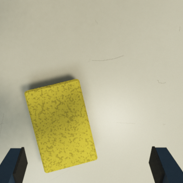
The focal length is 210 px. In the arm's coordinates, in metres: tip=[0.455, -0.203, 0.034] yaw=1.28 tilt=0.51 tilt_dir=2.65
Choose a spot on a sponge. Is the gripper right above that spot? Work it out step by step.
Sponge: pixel (61, 125)
Spot straight below the gripper: (76, 119)
Error right in the image ≈ -0.017 m
Error up in the image ≈ -0.006 m
Image right, in the arm's axes = (cos(yaw), sin(yaw)) = (cos(1.28), sin(1.28)) = (0.287, 0.958)
Image up, in the arm's axes = (-sin(yaw), cos(yaw)) = (-0.958, 0.287)
Move = error right × image right + error up × image up = -0.017 × (0.287, 0.958) + (-0.006) × (-0.958, 0.287) = (0.001, -0.018) m
Target = tip + move = (0.455, -0.203) + (0.001, -0.018) = (0.456, -0.221) m
Distance to move = √(0.001² + (-0.018)²) = 0.018 m
Lined up (within 0.02 m)? 0.018 < 0.02, so yes
